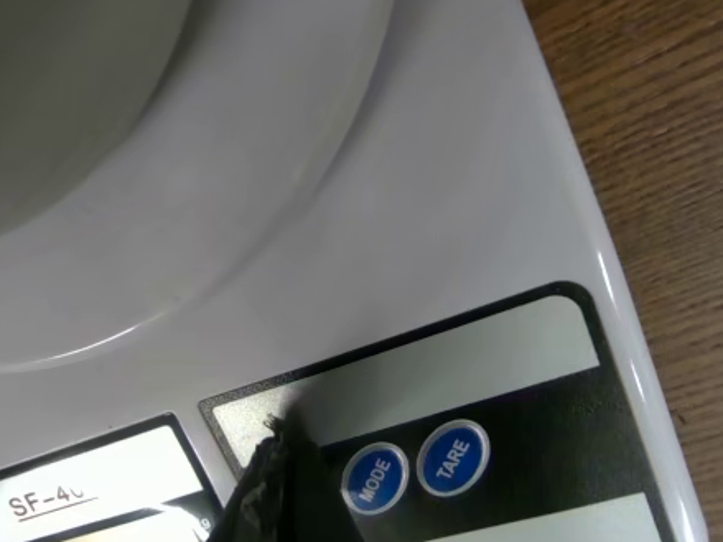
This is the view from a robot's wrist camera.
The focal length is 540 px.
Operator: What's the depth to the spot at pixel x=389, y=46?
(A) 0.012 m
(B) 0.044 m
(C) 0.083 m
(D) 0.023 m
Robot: C
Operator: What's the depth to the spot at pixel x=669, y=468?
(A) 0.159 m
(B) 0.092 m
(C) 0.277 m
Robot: B
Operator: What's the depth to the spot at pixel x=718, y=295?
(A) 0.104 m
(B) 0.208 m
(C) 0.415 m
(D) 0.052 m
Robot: A
